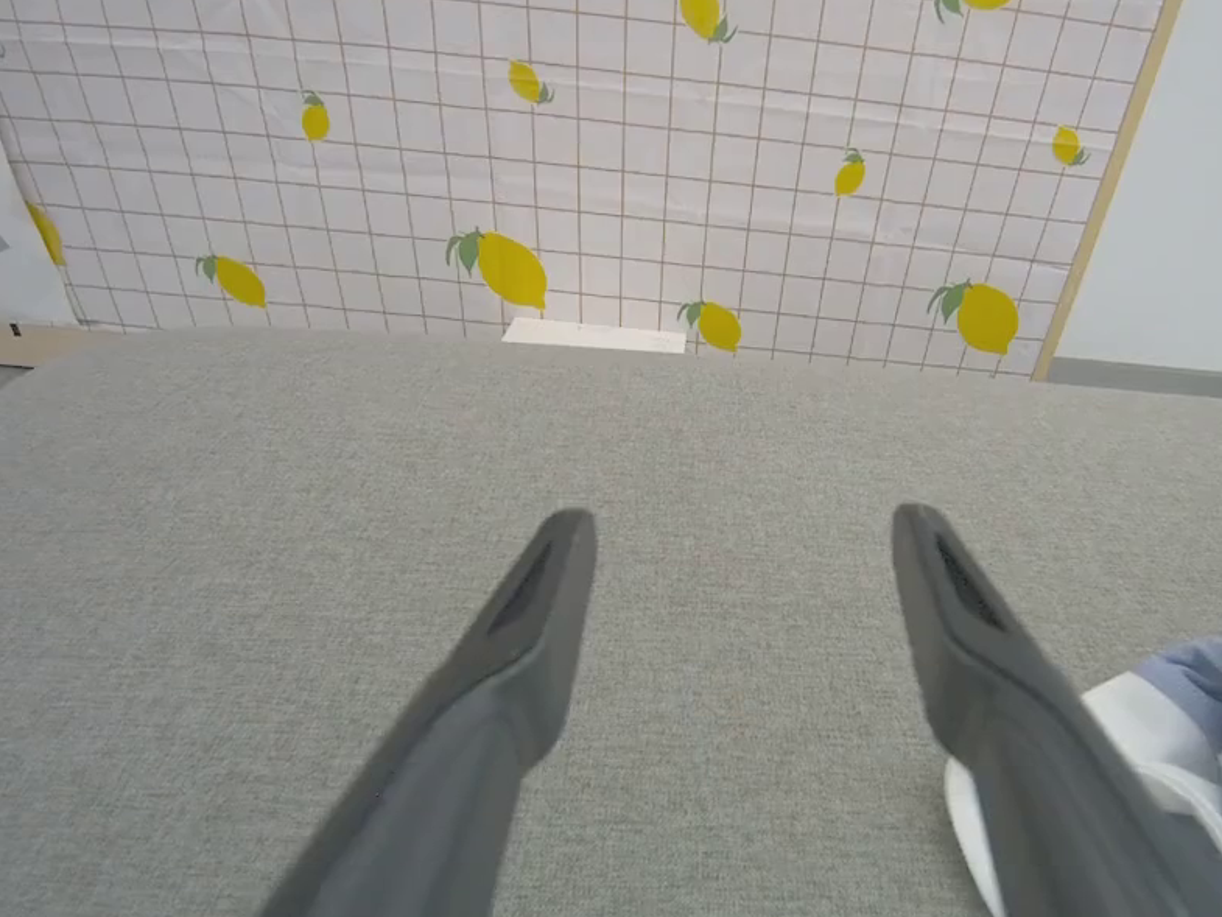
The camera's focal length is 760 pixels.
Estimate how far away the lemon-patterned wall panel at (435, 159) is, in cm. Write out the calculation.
True size ≈ 125.5 cm
Edges: (10, 159), (1110, 159)
Size in the image = 1110 - 10 = 1100 px
Depth = focal length × true size / size in the image = 760 × 125.5 / 1100 = 86.7 cm
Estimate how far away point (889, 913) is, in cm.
19.3
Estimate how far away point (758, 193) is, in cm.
86.0
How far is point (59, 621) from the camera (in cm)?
24.5
